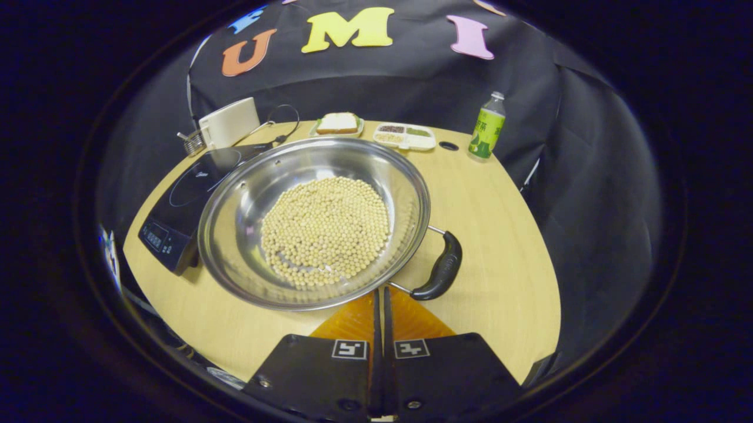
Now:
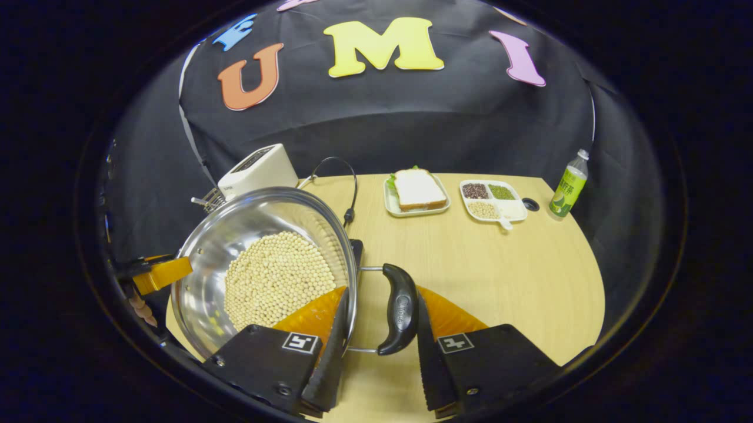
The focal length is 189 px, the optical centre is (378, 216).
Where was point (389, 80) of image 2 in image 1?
[347, 54]
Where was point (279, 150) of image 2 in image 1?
[248, 101]
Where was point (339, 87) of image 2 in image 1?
[307, 59]
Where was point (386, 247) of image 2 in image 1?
hidden
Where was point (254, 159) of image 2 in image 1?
[225, 107]
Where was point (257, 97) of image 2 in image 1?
[246, 67]
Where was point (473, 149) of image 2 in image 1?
[413, 108]
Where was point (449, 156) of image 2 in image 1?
[389, 113]
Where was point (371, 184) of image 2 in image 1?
[310, 125]
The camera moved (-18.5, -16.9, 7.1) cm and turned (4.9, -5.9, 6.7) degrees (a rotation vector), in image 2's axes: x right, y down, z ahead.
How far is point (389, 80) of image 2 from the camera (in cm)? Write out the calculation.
Same point in image 1: (347, 54)
Lens distortion: too large to triangulate
Depth ≈ 42.1 cm
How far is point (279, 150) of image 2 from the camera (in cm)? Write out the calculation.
Same point in image 1: (248, 101)
Lens distortion: too large to triangulate
Depth ≈ 44.3 cm
